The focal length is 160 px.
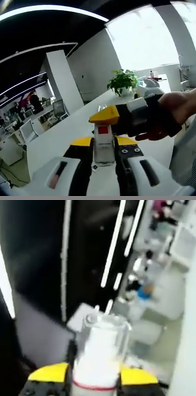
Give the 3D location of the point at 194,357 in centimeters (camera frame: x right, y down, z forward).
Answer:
(34.5, 21.5, 47.0)

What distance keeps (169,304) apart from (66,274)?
92.32 inches

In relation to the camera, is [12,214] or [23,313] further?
[12,214]

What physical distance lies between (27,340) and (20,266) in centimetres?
197.1

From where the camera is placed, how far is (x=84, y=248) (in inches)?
153.50

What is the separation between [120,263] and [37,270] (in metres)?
3.620

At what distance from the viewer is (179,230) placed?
4.928 feet

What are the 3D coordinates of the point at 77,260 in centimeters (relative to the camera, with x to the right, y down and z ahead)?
(-50.5, -93.9, 389.8)

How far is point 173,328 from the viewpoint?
2.943 m

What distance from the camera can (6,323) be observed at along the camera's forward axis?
2.556 metres

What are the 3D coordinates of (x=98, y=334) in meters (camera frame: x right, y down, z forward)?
(0.001, 0.022, 0.094)

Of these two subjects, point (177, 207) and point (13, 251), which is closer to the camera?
point (13, 251)

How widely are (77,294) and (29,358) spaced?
12.552ft

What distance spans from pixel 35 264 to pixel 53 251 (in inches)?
19.51

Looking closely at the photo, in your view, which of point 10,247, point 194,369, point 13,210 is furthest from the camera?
point 10,247

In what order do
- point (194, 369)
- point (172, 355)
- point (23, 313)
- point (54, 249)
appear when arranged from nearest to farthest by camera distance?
point (194, 369), point (23, 313), point (172, 355), point (54, 249)

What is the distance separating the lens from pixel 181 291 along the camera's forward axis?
2.484 meters

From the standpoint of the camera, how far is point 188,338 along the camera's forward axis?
0.610m

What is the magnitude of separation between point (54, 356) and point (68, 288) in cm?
352.0

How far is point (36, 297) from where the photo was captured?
319.9cm

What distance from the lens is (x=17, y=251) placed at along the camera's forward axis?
7.290 ft

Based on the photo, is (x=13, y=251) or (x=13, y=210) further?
(x=13, y=251)

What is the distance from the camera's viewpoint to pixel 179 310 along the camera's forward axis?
2.716m
